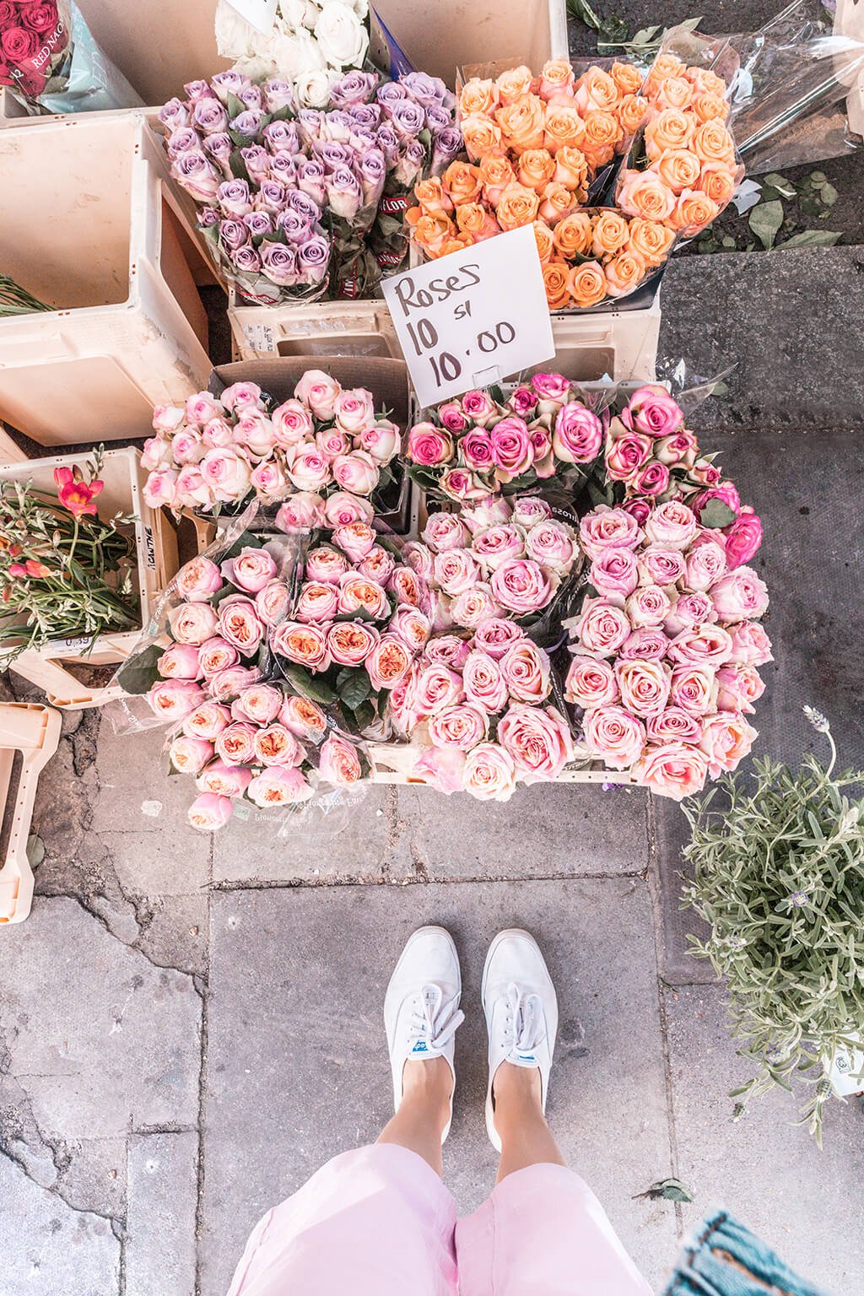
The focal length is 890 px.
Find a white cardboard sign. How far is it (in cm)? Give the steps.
Position in the image: (472, 315)
Endpoints: (408, 367), (539, 262)
Apparent span = sqrt((539 - 408)^2 + (367 - 262)^2) = 168 px
True span: about 15.9 cm
Distance = focal length * true span / apparent span = 890 * 15.9 / 168 = 84.2 cm
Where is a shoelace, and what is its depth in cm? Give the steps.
Position in the image: (524, 1020)
Endpoints: (513, 981), (527, 1053)
Apparent span = sqrt((527 - 513)^2 + (1053 - 981)^2) = 73 px
True span: about 9.0 cm
Distance = focal length * true span / apparent span = 890 * 9.0 / 73 = 109.7 cm
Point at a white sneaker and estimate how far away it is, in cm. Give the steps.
Position in the image: (423, 1005)
Endpoints: (430, 927), (440, 1139)
Apparent span = sqrt((440 - 430)^2 + (1139 - 927)^2) = 212 px
True span: about 26.9 cm
Distance = focal length * true span / apparent span = 890 * 26.9 / 212 = 112.9 cm
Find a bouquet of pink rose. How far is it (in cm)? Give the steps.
Position in the image: (667, 642)
Endpoints: (665, 795), (670, 499)
Apparent span = sqrt((670 - 665)^2 + (795 - 499)^2) = 296 px
True span: about 25.3 cm
Distance = focal length * true span / apparent span = 890 * 25.3 / 296 = 76.1 cm
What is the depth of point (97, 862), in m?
1.213
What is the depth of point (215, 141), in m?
0.879
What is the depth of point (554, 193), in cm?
81.9
